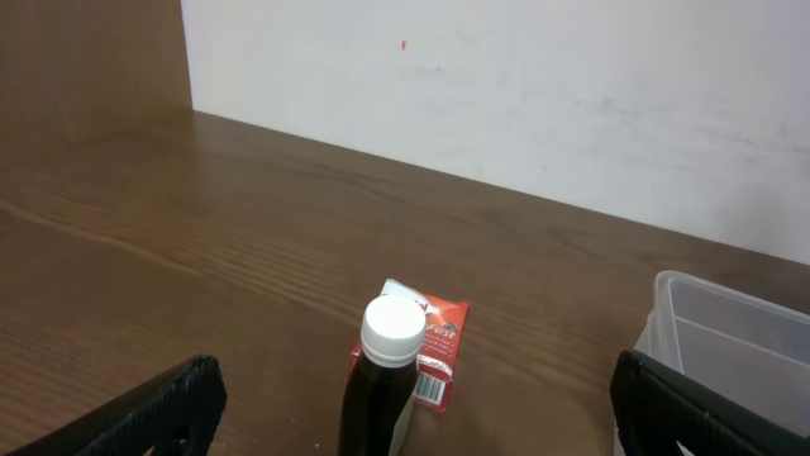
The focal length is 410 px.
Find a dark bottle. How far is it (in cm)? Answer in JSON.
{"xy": [377, 397], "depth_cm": 19.6}
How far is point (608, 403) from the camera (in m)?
0.308
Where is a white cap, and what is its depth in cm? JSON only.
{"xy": [392, 333], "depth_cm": 18.5}
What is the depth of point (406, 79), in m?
0.588
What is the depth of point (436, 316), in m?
0.311
